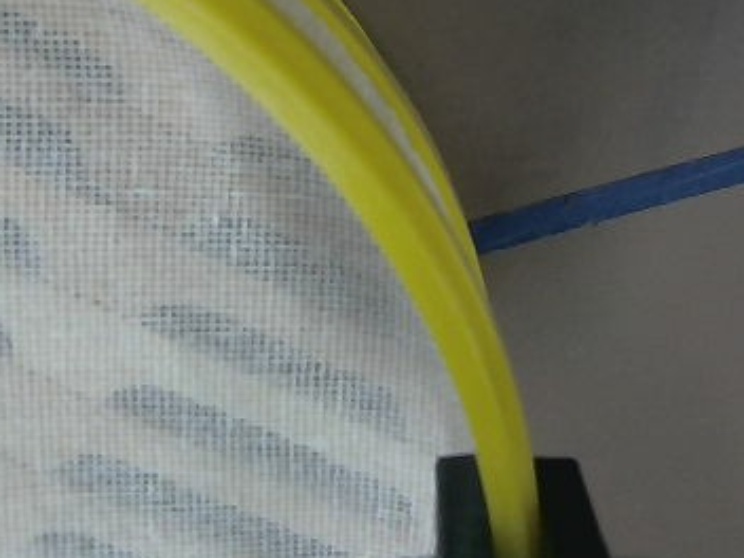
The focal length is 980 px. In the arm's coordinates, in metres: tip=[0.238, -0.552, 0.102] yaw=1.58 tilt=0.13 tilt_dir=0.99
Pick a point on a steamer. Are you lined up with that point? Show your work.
Steamer: pixel (387, 155)
Where the gripper would land: (434, 307)
Gap right in the image ≈ -0.019 m
Gap up in the image ≈ 0.065 m
Image right, in the arm's axes = (cos(yaw), sin(yaw)) = (cos(1.58), sin(1.58)) = (-0.009, 1.000)
Image up, in the arm's axes = (-sin(yaw), cos(yaw)) = (-1.000, -0.009)
Move = gap right · image right + gap up · image up = -0.019 · (-0.009, 1.000) + 0.065 · (-1.000, -0.009) = (-0.065, -0.020) m
New position = tip + move = (0.238, -0.552) + (-0.065, -0.020) = (0.173, -0.572) m
Length of the move = √((-0.065)² + (-0.020)²) = 0.068 m
Lined up (within 0.02 m)? 0.068 ≥ 0.02, so no
